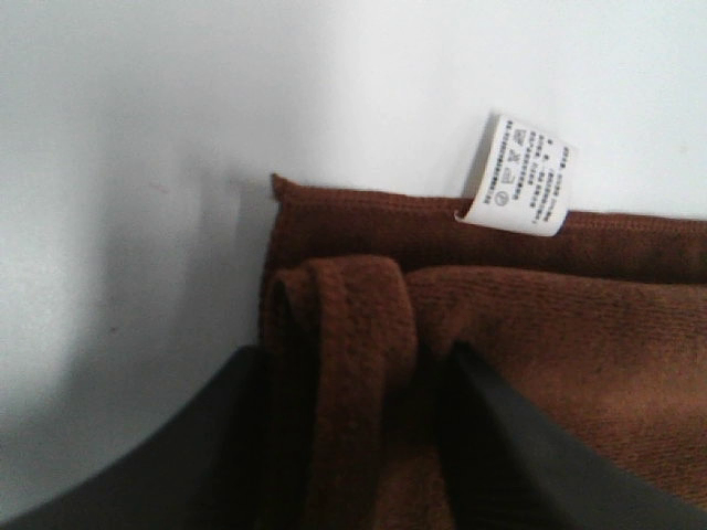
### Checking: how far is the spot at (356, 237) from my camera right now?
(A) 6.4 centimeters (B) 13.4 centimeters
B

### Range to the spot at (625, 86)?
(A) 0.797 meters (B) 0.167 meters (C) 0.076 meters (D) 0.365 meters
B

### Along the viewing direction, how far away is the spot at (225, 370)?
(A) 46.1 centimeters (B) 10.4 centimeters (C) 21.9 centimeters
B

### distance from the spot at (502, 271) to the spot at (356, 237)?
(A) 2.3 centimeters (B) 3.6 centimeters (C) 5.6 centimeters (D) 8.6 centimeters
B

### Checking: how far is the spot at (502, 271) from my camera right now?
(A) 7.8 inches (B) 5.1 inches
B

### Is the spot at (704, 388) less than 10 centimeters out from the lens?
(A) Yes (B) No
B

